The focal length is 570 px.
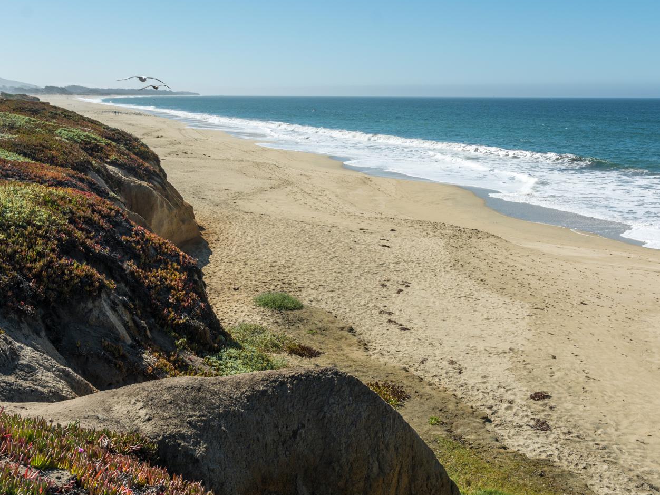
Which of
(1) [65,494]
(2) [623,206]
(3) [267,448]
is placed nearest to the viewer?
(1) [65,494]

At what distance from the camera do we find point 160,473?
3.64m

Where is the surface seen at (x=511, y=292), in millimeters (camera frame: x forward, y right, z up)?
(14963, 4852, -1194)

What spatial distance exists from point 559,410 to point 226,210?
50.7 ft

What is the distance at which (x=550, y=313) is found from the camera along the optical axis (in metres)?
13.7

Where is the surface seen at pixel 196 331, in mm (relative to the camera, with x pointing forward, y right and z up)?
(9574, -2226, -1396)

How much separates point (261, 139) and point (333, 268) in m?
45.7

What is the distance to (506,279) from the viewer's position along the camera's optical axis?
16.0 metres

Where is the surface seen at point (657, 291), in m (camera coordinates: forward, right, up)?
(15.46, 9.11, -1.22)

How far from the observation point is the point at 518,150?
168 ft

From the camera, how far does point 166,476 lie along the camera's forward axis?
3.61 meters

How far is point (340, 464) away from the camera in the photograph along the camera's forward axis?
4.90 m

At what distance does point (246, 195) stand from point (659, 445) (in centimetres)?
1951

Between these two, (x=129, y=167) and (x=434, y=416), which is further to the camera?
(x=129, y=167)

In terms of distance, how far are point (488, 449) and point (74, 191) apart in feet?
28.9

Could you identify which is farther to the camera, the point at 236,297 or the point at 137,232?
the point at 236,297

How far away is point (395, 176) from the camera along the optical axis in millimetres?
36136

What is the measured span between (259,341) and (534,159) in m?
40.4

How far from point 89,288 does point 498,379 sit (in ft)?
23.8

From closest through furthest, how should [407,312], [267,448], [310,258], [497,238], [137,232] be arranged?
1. [267,448]
2. [137,232]
3. [407,312]
4. [310,258]
5. [497,238]

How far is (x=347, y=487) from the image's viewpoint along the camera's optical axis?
16.0 feet

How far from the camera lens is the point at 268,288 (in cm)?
1413
